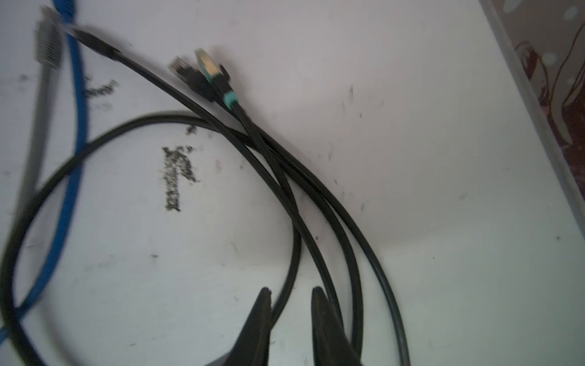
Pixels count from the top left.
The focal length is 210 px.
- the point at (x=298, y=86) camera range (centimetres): 16.7
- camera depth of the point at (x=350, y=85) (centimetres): 16.8
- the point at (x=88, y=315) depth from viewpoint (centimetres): 13.7
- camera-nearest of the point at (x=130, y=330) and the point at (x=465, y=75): point at (x=130, y=330)
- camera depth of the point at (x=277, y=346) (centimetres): 13.6
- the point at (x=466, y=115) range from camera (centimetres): 16.5
